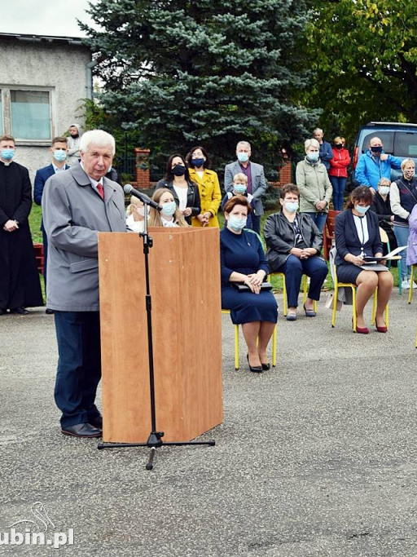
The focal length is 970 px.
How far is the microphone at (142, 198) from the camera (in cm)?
571.9
